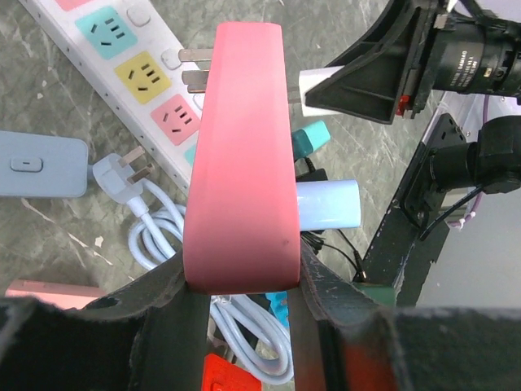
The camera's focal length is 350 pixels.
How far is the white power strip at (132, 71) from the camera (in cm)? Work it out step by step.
Real size ≈ 8.0 cm
Opposite edges: (102, 97), (174, 36)
Size in pixels = √((174 - 102)² + (97 - 36)²) = 94 px
Distance = focal length · real size / size in pixels = 350 · 8.0 / 94 = 29.8 cm
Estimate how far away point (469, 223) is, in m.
0.575
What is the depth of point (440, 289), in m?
0.514
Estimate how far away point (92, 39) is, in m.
0.265
